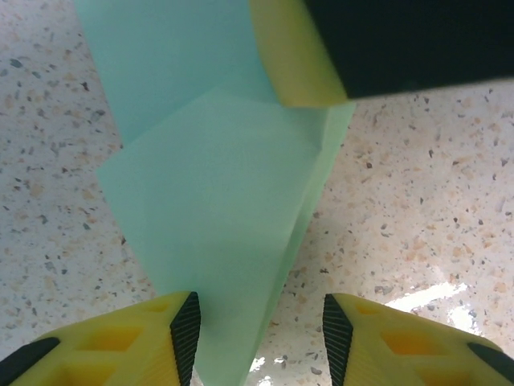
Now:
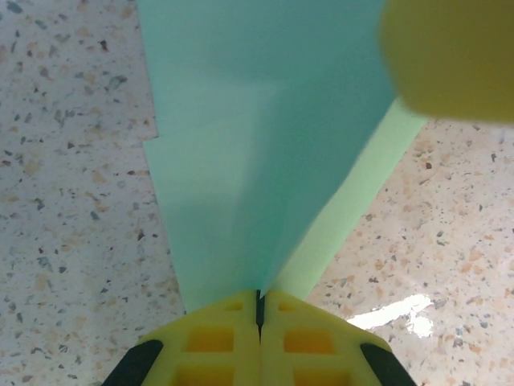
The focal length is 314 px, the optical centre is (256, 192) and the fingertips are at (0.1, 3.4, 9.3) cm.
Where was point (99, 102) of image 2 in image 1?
[84, 133]
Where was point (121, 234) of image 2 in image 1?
[108, 240]
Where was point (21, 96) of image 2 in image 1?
[25, 133]
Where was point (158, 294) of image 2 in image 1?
[141, 289]
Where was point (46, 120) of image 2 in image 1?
[45, 151]
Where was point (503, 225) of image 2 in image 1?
[444, 215]
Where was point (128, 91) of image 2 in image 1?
[106, 122]
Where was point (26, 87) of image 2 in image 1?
[28, 126]
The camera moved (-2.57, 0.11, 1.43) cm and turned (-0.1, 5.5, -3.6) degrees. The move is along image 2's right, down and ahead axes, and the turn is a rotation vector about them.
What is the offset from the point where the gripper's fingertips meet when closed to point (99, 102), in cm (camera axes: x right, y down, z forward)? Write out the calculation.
In image 1: (84, 133)
Lens distortion: small
Without the rotation = (84, 133) rotated by (0.1, -5.5, 3.6) degrees = (47, 117)
Shift in x = 47 - 99 = -52 px
Pixels from centre = 47 - 256 = -209 px
Depth = (focal length · move right - pixels from centre · move ahead) / shift = (314 · (-2.57) - (-209) · 1.43) / (-52) = (-806.98 - (-298.87)) / (-52) = -508.11 / (-52) = 9.8 cm
Right of the camera = (x - centre x) · depth / focal length = (99 - 256) · 9.8 / 314 = -4.9 cm
Down from the camera = (y - centre y) · depth / focal length = (102 - 192) · 9.8 / 314 = -2.8 cm
From the fingertips = (right, down, depth) - fingertips = (-4.9, -2.8, 9.8) - (0.1, 3.4, 9.3) = (-5.0, -6.2, 0.5) cm
Would the fingertips close on that exact spot? no
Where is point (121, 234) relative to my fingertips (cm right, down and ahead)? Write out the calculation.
In image 1: (108, 240)
Lens distortion: small
Without the rotation = (108, 240) rotated by (0.1, -5.5, 3.6) degrees = (66, 231)
Shift in x = 66 - 121 = -55 px
Pixels from centre = 66 - 256 = -190 px
Depth = (focal length · move right - pixels from centre · move ahead) / shift = (314 · (-2.57) - (-190) · 1.43) / (-55) = (-806.98 - (-271.7)) / (-55) = -535.28 / (-55) = 9.7 cm
Right of the camera = (x - centre x) · depth / focal length = (121 - 256) · 9.7 / 314 = -4.2 cm
Down from the camera = (y - centre y) · depth / focal length = (234 - 192) · 9.7 / 314 = 1.3 cm
From the fingertips = (right, down, depth) - fingertips = (-4.2, 1.3, 9.7) - (0.1, 3.4, 9.3) = (-4.3, -2.1, 0.4) cm
Would the fingertips close on that exact spot? maybe
